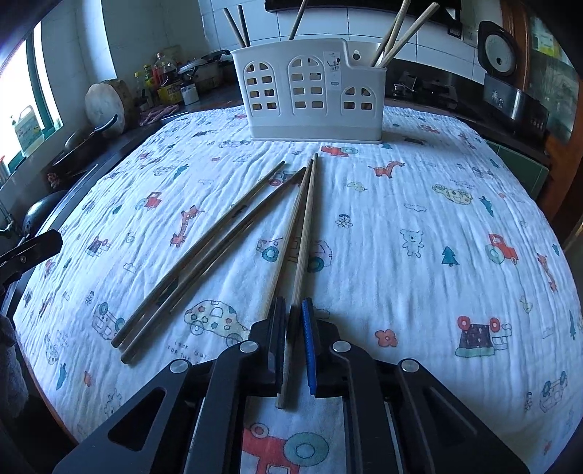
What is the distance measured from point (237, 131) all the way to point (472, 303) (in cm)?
39.6

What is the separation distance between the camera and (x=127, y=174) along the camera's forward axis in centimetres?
31.0

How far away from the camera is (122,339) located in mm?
122

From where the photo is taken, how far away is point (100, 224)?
8.92 inches

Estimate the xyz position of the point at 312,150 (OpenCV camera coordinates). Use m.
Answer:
(0.027, -0.122, 0.259)

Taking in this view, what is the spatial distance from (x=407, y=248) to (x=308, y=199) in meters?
0.091

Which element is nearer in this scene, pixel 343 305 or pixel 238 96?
pixel 343 305

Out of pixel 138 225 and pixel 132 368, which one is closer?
pixel 132 368

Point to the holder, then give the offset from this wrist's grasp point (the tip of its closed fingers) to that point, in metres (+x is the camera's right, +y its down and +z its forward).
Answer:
[310, 88], offset (0.023, -0.231, 0.093)

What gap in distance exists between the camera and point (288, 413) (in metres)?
0.093

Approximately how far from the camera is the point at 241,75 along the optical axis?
0.740 ft

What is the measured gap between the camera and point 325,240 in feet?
0.536

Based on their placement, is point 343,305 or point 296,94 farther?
point 296,94

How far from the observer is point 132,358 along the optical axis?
115 mm

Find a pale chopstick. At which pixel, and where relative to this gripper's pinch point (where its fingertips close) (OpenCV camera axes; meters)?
[304,233], offset (0.009, -0.047, 0.035)

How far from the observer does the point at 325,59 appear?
187 mm

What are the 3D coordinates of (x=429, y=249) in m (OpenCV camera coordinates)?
(0.105, 0.001, 0.147)

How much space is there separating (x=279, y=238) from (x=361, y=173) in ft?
0.378

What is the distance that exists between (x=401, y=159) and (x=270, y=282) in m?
0.212
